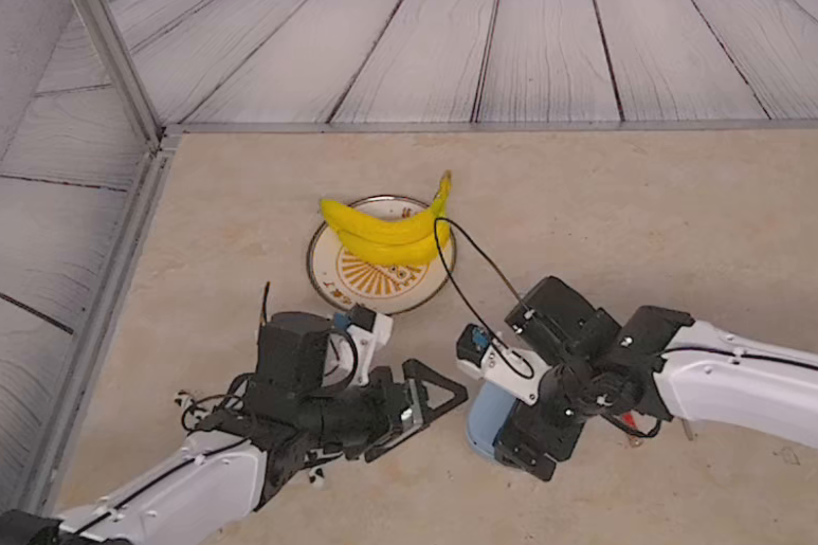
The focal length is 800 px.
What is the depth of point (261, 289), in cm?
104.8
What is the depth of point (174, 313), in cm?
103.6
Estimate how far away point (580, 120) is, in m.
1.27
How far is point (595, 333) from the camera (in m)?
0.68
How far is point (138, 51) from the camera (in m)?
1.17
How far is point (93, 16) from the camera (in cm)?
108.1
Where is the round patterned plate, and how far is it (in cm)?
(347, 276), 105.5 cm
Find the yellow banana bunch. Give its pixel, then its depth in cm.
(410, 240), 104.1 cm
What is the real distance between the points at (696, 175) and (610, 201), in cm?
14.3
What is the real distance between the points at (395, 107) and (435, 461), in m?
0.56
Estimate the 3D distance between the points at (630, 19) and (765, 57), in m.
0.22
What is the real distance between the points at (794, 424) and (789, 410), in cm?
1.8
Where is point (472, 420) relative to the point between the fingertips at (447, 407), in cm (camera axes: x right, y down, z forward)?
2.7, 1.2, -0.5
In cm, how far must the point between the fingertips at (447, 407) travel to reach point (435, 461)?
9.0
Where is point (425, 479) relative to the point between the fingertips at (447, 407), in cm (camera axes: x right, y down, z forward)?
-2.5, 8.8, 3.2
